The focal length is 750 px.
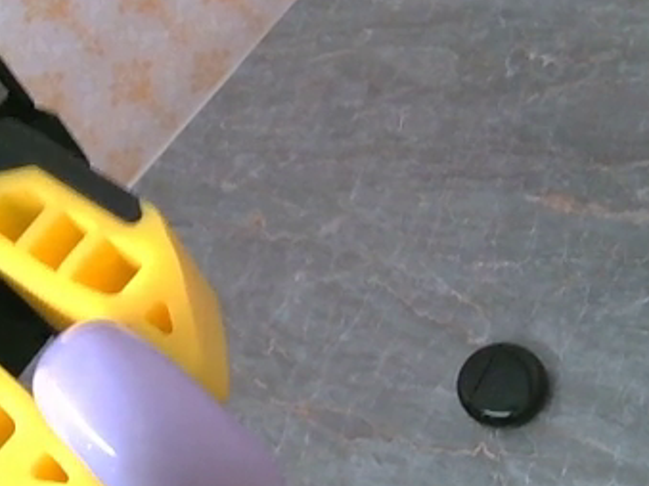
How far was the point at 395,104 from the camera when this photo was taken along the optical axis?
1.993 ft

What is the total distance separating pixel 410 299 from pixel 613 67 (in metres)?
0.204

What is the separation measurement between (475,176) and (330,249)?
115mm

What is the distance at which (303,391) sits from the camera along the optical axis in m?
0.504

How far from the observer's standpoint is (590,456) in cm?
39.7

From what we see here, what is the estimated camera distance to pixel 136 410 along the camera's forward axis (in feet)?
0.349

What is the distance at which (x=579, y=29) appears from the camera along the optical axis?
0.555 meters

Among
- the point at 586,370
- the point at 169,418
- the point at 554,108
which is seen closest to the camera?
the point at 169,418

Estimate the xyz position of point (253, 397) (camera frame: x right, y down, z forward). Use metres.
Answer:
(-0.050, 0.109, 0.521)

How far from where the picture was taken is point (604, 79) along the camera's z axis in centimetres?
52.1

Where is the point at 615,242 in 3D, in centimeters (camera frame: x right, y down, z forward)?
(16.7, 0.0, 45.5)

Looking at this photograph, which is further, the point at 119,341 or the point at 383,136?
the point at 383,136

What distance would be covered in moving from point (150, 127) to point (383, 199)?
1.161 ft

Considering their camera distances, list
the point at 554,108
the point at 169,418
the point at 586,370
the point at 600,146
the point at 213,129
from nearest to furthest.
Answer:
1. the point at 169,418
2. the point at 586,370
3. the point at 600,146
4. the point at 554,108
5. the point at 213,129

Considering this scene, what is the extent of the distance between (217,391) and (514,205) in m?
0.398

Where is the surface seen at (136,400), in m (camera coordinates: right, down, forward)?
(-0.028, 0.023, 0.107)

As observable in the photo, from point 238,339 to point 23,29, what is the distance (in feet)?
1.222

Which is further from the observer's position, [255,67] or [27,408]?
[255,67]

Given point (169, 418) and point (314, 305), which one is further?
point (314, 305)

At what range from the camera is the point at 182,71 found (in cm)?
80.3

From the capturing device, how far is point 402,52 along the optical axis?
2.087ft

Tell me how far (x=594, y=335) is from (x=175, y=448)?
1.205ft

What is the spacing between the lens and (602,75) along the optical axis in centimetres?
52.4
